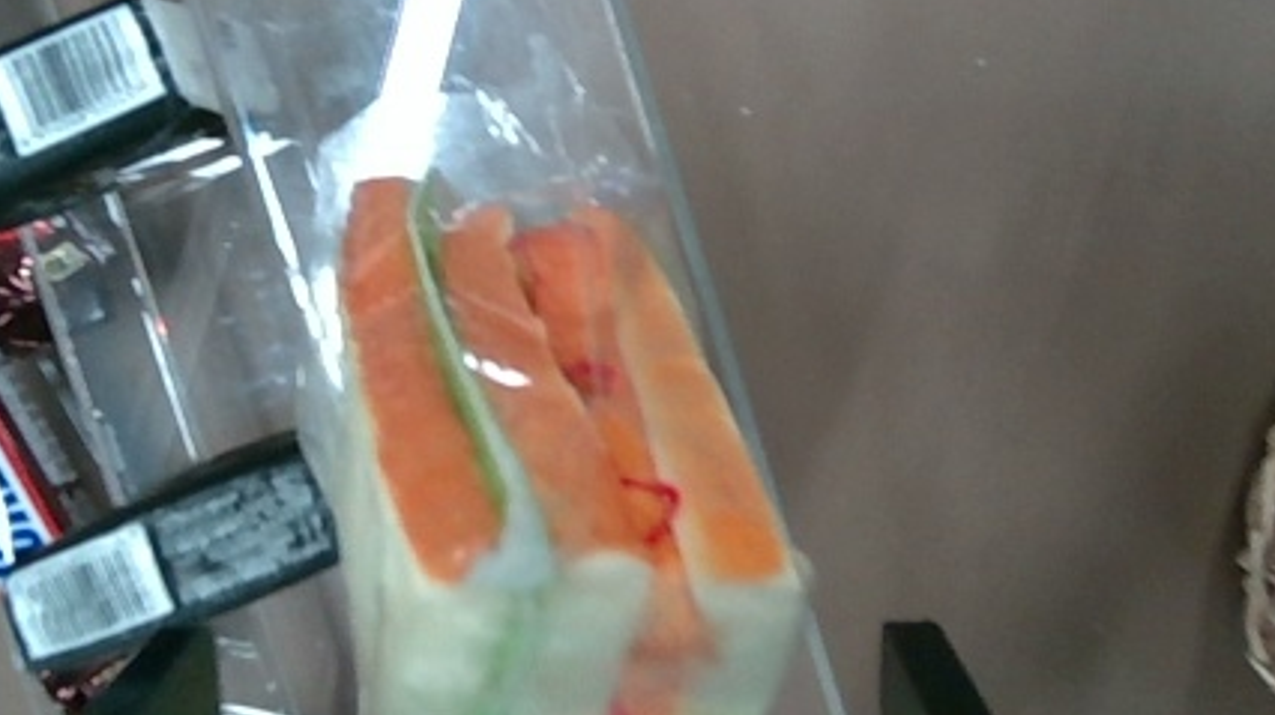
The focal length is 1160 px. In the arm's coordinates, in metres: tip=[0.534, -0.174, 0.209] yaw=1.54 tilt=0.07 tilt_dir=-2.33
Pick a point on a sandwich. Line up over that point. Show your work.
Sandwich: at (558, 602)
Where the gripper would land: (560, 636)
Offset right in the picture ≈ 0.005 m
Offset up in the picture ≈ 0.020 m
Picture right, in the arm's axes = (cos(yaw), sin(yaw)) = (cos(1.54), sin(1.54)) = (0.031, 1.000)
Picture up, in the arm's axes = (-sin(yaw), cos(yaw)) = (-1.000, 0.031)
Move = offset right * picture right + offset up * picture up = 0.005 * (0.031, 1.000) + 0.020 * (-1.000, 0.031) = (-0.020, 0.006) m
Goal = tip + move = (0.534, -0.174) + (-0.020, 0.006) = (0.514, -0.168) m
Distance to move = sqrt((-0.020)^2 + 0.006^2) = 0.021 m
Lined up before moving (within 0.02 m)? 0.021 >= 0.02, so no
